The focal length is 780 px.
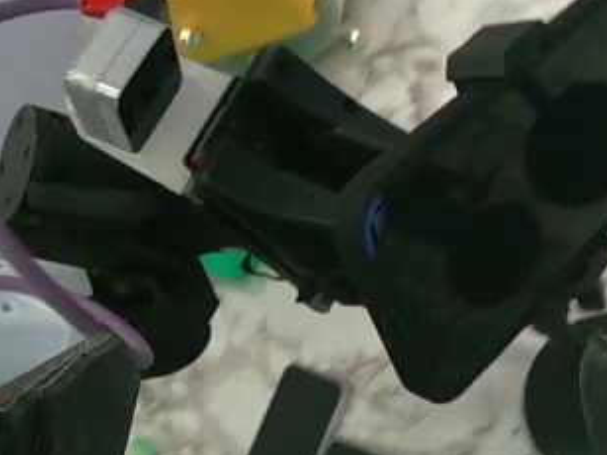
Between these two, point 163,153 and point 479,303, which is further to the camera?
point 163,153

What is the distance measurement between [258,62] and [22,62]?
56.2cm

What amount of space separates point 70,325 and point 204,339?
0.247ft

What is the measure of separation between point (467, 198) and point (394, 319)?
0.041 m

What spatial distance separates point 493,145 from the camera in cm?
22.4

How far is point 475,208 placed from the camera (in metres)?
0.224

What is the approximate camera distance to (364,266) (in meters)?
0.208

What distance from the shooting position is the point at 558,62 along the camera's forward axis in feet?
0.755

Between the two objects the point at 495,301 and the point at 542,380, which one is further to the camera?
the point at 542,380

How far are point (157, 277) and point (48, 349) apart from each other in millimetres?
67

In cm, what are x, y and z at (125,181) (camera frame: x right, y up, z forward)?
(-8.3, 2.2, 37.7)

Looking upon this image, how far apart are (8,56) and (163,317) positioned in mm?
501

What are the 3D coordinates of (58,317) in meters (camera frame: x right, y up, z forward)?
(-0.124, -0.046, 0.409)

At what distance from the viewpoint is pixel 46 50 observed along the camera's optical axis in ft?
2.747

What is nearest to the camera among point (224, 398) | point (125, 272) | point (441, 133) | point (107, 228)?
point (441, 133)

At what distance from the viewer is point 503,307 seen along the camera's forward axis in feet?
0.760

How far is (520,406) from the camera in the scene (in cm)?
49.7

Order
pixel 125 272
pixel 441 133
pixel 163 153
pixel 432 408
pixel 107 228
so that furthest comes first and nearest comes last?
pixel 432 408 > pixel 125 272 > pixel 107 228 > pixel 163 153 > pixel 441 133

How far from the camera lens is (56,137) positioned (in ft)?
1.196

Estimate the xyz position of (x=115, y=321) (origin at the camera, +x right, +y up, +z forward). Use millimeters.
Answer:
(-92, -47, 395)

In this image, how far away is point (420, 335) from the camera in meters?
0.218

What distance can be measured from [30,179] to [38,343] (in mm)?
95

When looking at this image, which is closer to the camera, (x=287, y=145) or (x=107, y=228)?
(x=287, y=145)
